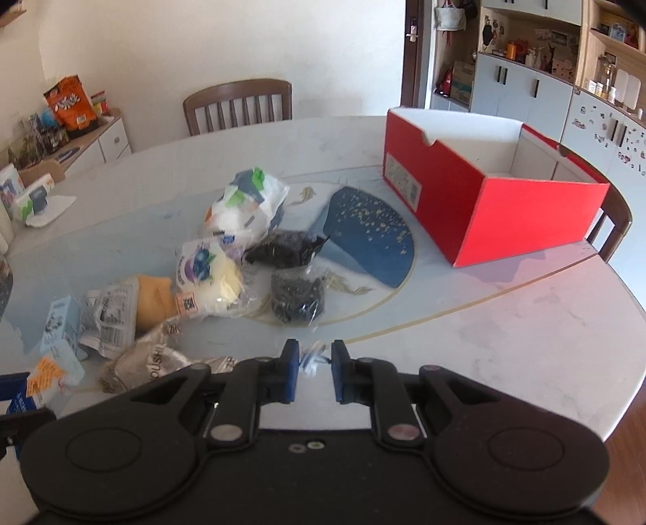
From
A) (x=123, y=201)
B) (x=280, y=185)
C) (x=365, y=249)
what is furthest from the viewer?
(x=123, y=201)

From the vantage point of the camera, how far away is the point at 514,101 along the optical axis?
1.621 m

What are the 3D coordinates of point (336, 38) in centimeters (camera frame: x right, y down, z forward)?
(8.3, -102.3, 99.4)

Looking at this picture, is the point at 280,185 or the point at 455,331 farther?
the point at 280,185

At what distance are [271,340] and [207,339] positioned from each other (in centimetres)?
5.7

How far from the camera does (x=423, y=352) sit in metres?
0.231

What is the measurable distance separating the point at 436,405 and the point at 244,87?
129.2 centimetres

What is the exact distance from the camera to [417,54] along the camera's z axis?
2.383 m

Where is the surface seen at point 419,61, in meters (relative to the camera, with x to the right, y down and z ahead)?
(1.072, -2.263, 2.426)

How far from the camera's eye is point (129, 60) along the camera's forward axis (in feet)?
2.636

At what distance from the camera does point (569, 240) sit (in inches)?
12.63

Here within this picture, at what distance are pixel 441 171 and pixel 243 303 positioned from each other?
9.21 inches

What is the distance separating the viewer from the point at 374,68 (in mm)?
1126

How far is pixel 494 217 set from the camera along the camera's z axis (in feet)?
0.825

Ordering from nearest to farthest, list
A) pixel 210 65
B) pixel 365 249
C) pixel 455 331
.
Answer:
pixel 455 331 → pixel 365 249 → pixel 210 65

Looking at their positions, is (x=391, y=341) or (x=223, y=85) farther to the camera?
(x=223, y=85)

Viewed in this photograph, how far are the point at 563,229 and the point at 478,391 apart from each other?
37.1 cm

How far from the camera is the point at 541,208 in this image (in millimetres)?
253

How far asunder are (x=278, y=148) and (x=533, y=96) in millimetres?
2125

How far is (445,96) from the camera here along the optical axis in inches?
93.41

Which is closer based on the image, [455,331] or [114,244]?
[455,331]

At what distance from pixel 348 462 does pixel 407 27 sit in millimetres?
3408

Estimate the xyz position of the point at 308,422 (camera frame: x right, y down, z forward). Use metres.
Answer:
(-0.006, 0.103, 0.196)
